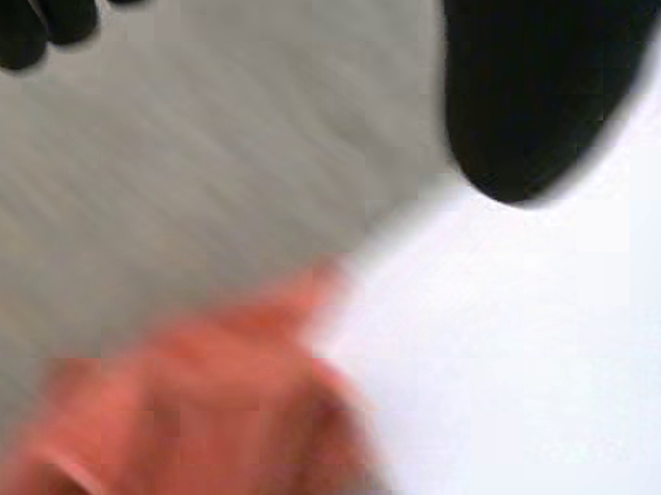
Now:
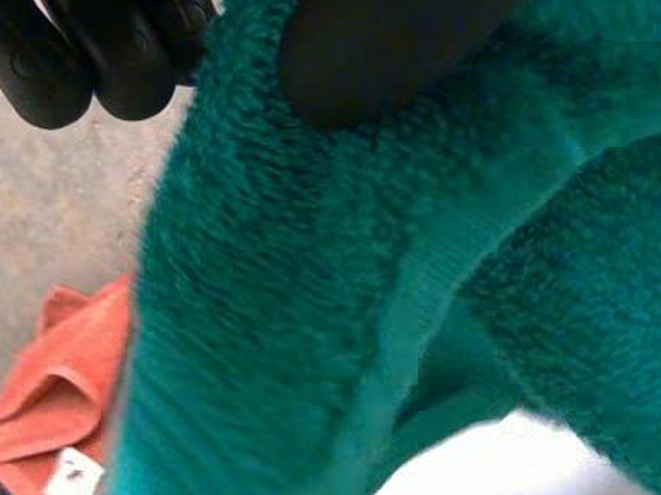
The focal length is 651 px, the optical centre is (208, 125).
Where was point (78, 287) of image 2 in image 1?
[86, 354]
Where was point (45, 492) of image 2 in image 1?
out of view
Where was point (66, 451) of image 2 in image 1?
out of view
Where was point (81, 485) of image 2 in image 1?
out of view
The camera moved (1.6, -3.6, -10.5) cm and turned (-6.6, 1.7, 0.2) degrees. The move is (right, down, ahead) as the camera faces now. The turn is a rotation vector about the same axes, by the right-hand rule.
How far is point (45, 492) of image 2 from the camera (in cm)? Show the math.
Same point in image 1: out of view, so can't triangulate
Depth by eye ≈ 44.5 cm
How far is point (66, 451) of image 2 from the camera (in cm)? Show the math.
Same point in image 1: out of view, so can't triangulate
Depth by eye ≈ 46.7 cm
